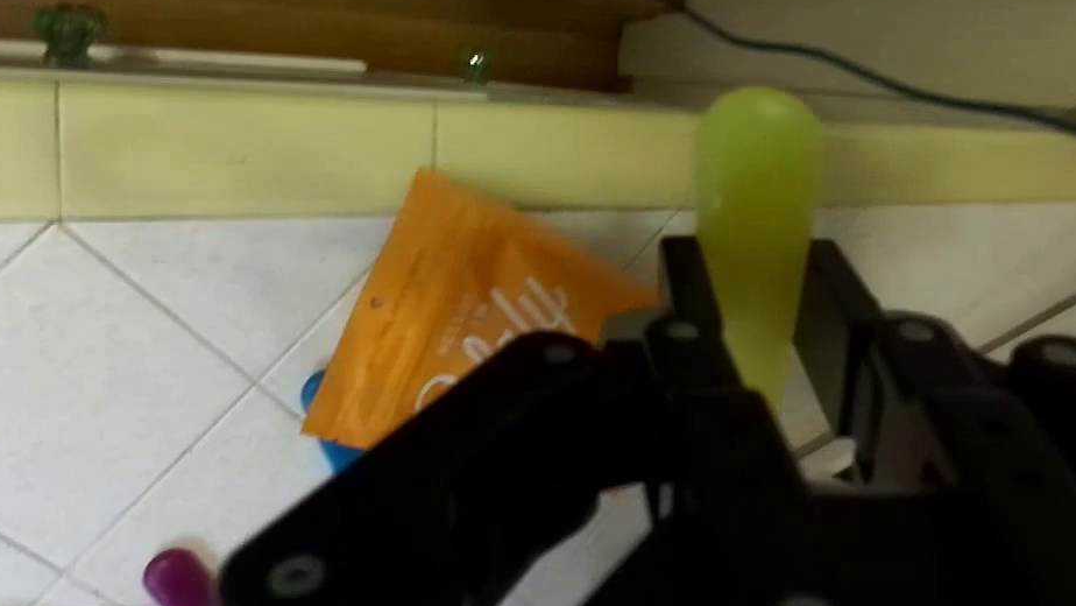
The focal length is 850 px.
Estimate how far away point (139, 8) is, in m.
1.058
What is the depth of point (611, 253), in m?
0.467
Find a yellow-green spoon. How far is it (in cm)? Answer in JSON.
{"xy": [758, 150], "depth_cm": 15.4}
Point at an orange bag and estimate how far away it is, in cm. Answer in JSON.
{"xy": [479, 279], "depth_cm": 41.9}
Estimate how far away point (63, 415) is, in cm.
35.3
